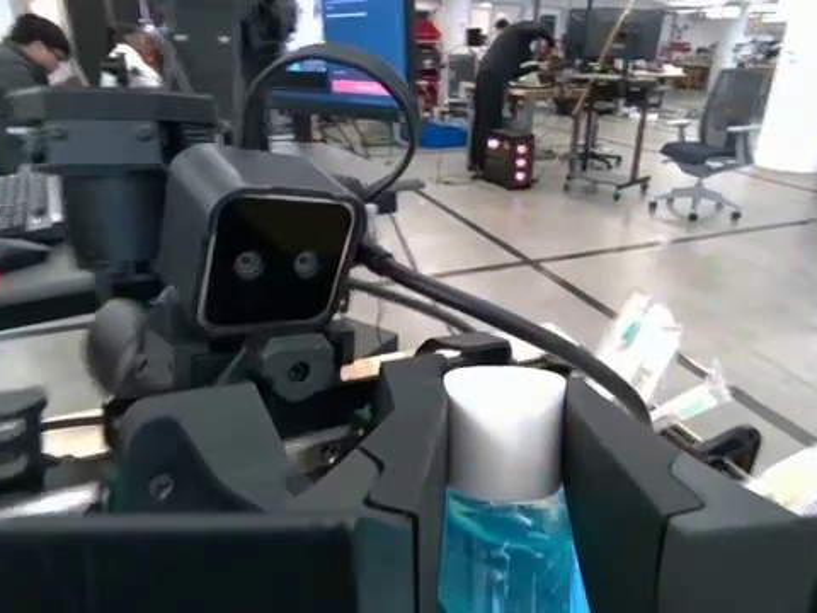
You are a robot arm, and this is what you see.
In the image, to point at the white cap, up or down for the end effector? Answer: Up
